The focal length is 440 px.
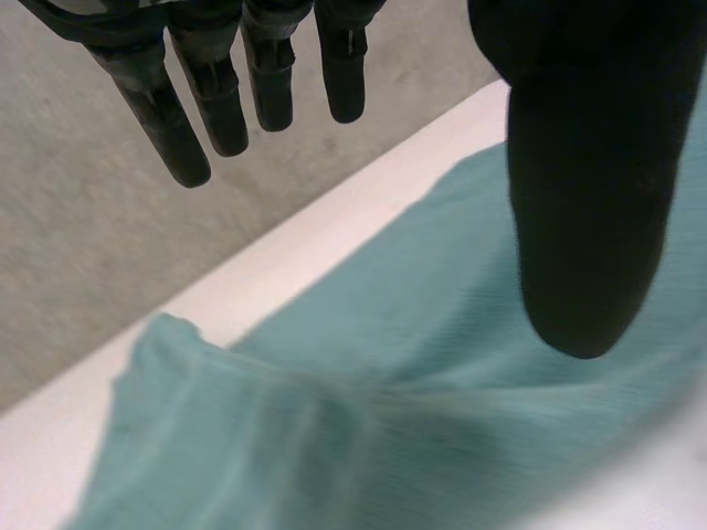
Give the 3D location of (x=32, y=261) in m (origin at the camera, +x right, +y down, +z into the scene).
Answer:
(-0.444, -0.010, 0.592)

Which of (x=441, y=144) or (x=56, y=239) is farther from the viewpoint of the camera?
(x=441, y=144)

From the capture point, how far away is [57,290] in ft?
2.011

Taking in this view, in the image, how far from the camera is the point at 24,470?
45.6 centimetres

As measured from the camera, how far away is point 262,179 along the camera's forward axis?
0.736 m

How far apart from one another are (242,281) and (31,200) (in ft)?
0.979

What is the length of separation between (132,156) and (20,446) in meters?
0.401

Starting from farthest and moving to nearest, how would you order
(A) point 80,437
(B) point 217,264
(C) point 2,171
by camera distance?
1. (B) point 217,264
2. (C) point 2,171
3. (A) point 80,437

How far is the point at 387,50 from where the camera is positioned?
32.09 inches

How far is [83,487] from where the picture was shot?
38.9 cm

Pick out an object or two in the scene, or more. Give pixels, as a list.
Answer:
- towel [365,387]

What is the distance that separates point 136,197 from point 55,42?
0.710 feet

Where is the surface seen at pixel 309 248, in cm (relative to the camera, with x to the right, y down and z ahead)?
(-6.7, -3.0, 65.0)

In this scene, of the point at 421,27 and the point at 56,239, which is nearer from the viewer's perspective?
the point at 56,239

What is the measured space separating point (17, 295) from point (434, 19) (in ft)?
2.832

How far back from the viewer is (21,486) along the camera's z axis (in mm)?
434

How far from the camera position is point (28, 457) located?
18.82 inches

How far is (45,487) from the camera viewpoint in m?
0.417
